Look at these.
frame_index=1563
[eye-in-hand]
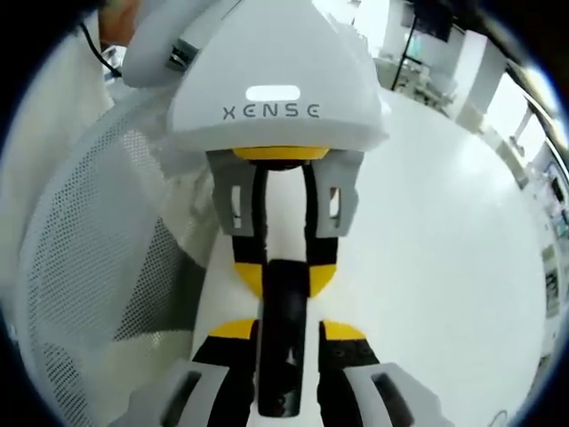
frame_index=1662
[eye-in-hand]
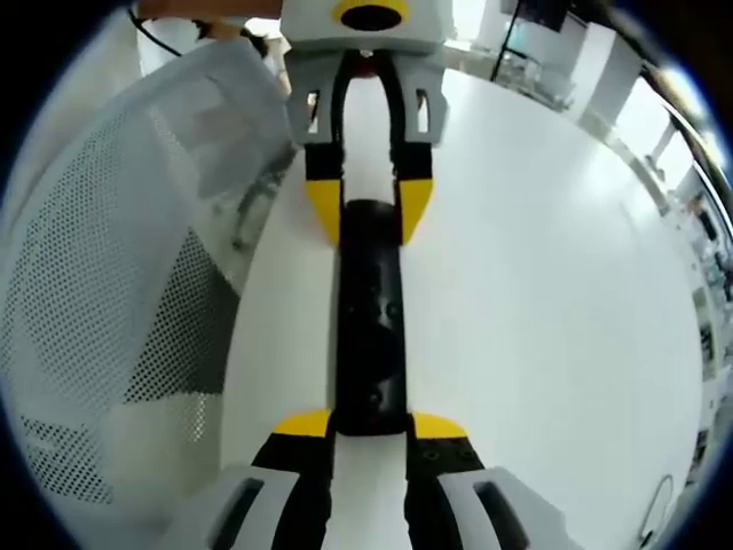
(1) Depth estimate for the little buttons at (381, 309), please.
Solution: approx. 13.6 centimeters
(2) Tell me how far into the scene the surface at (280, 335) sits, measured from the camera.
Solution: approx. 15.0 centimeters
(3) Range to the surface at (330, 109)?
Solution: approx. 11.0 centimeters
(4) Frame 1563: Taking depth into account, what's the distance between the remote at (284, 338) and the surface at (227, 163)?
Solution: approx. 14.1 centimeters
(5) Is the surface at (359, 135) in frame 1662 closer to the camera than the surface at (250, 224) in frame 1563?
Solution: nope
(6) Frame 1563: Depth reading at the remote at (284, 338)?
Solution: approx. 13.8 centimeters
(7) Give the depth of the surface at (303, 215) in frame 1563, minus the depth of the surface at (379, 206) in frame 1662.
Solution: 4.9 centimeters
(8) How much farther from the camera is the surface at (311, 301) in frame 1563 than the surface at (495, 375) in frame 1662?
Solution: 3.1 centimeters
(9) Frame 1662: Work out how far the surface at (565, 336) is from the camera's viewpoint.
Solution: approx. 15.9 centimeters
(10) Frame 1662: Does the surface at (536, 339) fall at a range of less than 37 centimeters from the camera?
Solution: yep
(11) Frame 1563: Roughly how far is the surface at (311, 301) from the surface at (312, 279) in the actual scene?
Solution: approx. 4.6 centimeters
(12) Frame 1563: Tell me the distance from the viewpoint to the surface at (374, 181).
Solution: approx. 25.0 centimeters
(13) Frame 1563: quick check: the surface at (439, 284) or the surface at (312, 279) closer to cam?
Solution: the surface at (312, 279)
